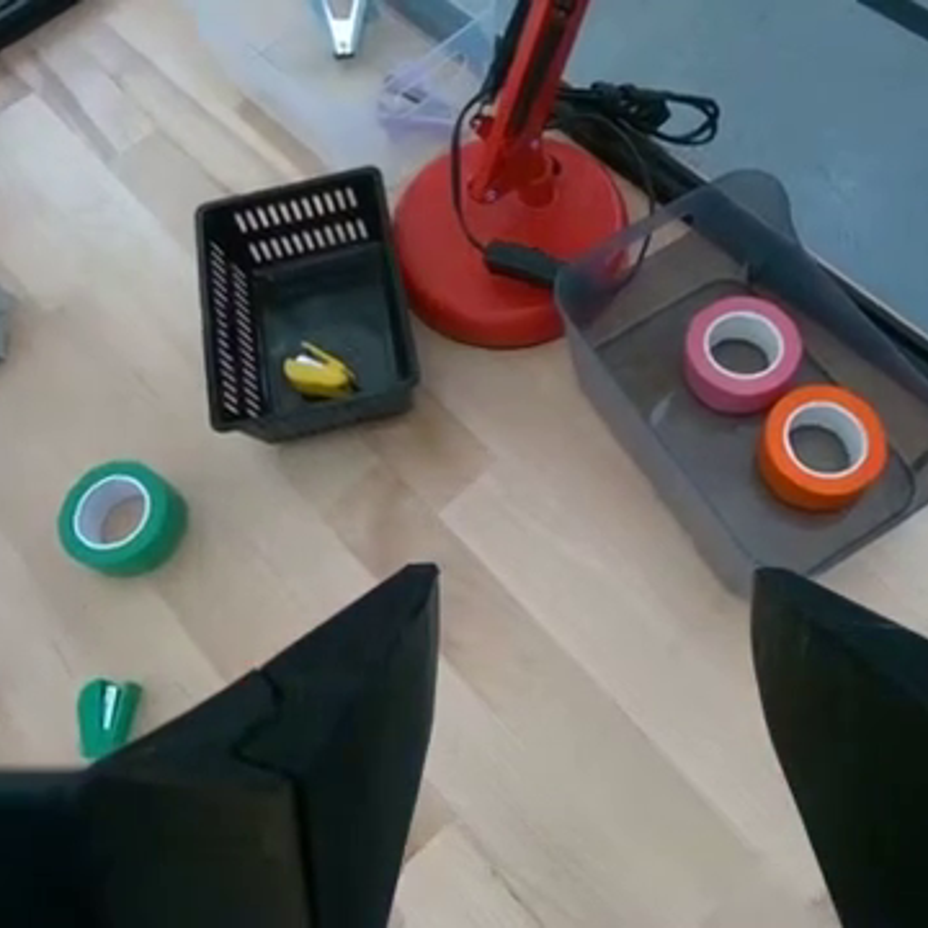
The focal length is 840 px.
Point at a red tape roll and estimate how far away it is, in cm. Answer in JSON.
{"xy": [748, 320], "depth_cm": 46.8}
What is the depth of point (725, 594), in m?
0.436
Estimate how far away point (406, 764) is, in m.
0.087
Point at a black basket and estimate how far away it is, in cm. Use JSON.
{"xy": [297, 256], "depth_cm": 53.6}
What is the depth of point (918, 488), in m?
0.442
